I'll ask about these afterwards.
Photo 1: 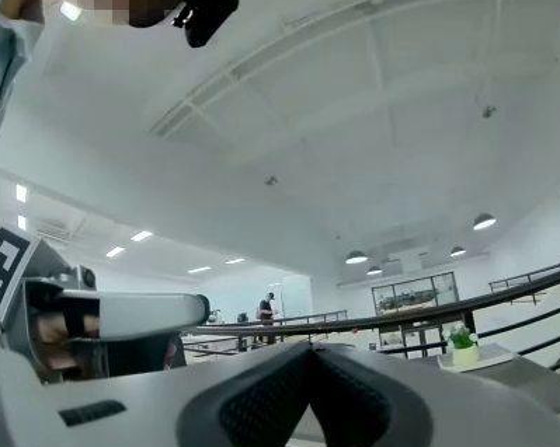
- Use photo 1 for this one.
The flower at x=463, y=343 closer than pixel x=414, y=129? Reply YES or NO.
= YES
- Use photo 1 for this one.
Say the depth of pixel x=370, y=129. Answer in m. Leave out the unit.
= 3.00
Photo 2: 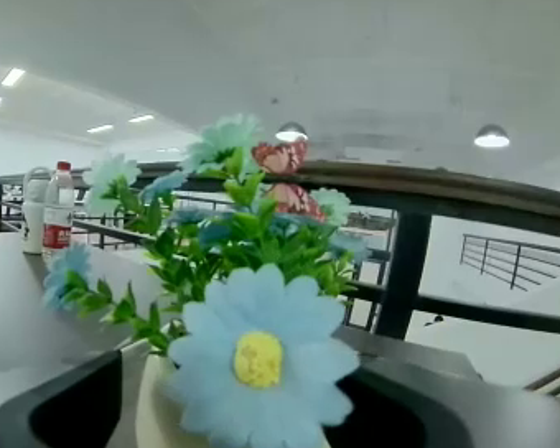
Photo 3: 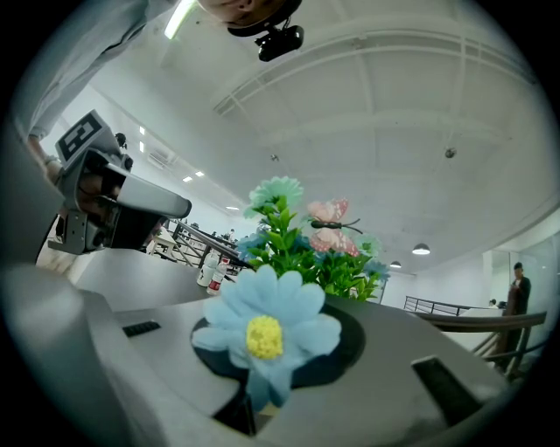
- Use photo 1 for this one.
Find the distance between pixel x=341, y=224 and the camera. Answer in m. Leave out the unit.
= 5.84
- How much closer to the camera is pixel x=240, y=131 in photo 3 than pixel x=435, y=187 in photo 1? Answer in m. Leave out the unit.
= 1.39
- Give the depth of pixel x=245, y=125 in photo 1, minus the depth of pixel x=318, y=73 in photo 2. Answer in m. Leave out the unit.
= -1.14
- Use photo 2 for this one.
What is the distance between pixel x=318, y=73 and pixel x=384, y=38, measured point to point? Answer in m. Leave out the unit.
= 1.27
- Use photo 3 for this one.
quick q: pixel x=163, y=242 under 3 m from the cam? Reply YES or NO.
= YES
